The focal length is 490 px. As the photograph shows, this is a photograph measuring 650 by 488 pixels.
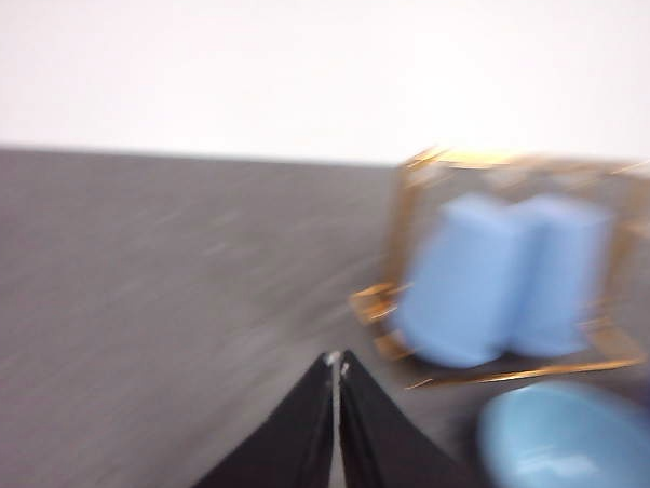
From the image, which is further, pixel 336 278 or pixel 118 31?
pixel 118 31

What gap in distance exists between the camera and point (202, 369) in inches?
14.76

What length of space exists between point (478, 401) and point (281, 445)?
0.348 meters

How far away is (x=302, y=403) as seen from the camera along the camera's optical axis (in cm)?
9.4

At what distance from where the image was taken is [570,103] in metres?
0.811

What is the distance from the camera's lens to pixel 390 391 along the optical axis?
38.8 cm

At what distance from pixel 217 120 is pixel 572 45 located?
569 millimetres

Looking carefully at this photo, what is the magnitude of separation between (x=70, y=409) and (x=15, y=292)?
127mm

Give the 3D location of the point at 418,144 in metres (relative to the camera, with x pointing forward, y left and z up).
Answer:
(0.804, -0.153, 0.164)

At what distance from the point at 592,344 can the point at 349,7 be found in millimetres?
538

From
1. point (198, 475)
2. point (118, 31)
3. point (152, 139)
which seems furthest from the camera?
point (152, 139)

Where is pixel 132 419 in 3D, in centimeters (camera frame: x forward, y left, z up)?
(33.4, 13.0, -11.8)

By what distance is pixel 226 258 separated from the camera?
49.4 cm

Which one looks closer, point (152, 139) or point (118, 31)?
point (118, 31)

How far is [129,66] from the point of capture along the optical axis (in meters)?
0.681

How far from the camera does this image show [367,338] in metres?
0.426

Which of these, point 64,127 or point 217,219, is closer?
point 217,219

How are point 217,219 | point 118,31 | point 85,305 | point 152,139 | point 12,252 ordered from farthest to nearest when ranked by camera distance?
point 152,139 > point 118,31 > point 217,219 > point 12,252 > point 85,305

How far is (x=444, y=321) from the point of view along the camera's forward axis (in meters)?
0.358

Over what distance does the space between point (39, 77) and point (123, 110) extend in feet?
0.353

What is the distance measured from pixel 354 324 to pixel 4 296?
11.23 inches

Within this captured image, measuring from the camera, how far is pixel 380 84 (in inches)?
29.82

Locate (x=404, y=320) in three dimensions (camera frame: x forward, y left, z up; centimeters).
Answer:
(39.5, -6.4, -6.2)
